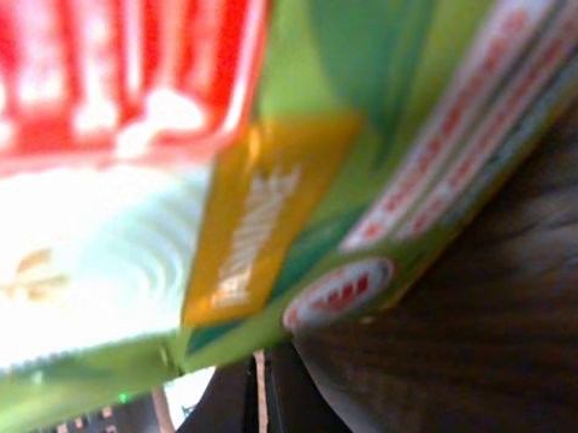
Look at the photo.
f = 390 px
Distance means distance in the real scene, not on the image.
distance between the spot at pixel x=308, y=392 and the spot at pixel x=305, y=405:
4 millimetres
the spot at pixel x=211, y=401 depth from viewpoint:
60 millimetres
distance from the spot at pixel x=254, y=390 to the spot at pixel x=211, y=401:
16 millimetres
